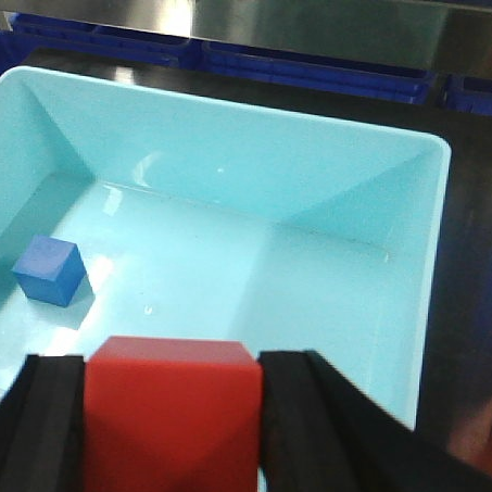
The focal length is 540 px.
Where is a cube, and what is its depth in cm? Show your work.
Position in the image: (50, 270)
Edges: (33, 297), (66, 241)
Apparent span = √((66 - 33)² + (297 - 241)²) = 65 px
Physical span ≈ 4.8 cm
Depth = focal length × physical span / apparent span = 540 × 4.8 / 65 = 39.9 cm
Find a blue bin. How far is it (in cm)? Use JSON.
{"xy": [3, 49], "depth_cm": 110.0}
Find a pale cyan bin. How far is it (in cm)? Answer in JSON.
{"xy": [267, 228], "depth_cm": 42.4}
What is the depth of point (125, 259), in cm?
41.5
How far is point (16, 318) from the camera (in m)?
0.388
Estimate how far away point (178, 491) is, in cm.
10.2
